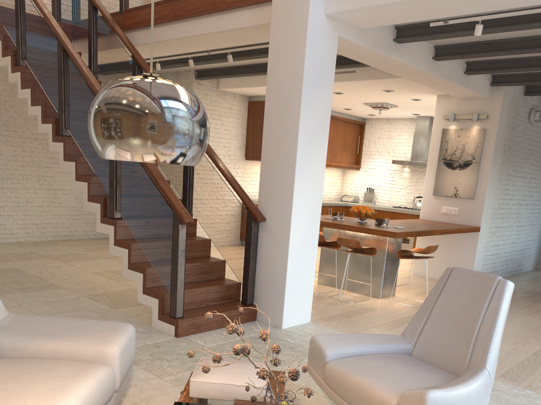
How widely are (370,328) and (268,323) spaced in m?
1.07

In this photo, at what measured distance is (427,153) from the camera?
36.9 ft

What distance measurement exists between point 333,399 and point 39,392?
5.24 ft

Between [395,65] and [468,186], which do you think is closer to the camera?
[395,65]

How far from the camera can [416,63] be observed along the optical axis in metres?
6.29

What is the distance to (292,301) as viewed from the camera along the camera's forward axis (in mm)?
5081

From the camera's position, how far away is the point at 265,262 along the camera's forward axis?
5.17 m

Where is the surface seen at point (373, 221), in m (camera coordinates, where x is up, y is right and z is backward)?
(-0.27, 1.45, -7.45)

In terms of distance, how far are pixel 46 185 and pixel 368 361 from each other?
25.1 feet

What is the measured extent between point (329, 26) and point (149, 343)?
322cm

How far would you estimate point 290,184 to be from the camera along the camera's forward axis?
4963 millimetres

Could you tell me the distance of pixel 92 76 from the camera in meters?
5.47

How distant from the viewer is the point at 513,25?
5.06 m

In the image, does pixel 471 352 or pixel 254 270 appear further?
pixel 254 270

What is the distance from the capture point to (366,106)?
10492 mm

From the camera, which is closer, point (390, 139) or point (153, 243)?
point (153, 243)

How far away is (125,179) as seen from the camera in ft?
16.7

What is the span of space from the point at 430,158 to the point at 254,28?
13.3 feet

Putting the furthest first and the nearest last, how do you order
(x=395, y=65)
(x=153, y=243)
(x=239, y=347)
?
(x=395, y=65)
(x=153, y=243)
(x=239, y=347)

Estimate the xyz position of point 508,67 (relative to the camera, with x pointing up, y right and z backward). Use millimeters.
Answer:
(1617, 2920, -6869)

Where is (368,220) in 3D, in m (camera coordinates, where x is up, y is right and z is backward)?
(-0.26, 1.38, -7.48)

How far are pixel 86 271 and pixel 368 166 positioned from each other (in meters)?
7.41

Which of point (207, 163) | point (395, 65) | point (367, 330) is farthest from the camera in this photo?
point (395, 65)
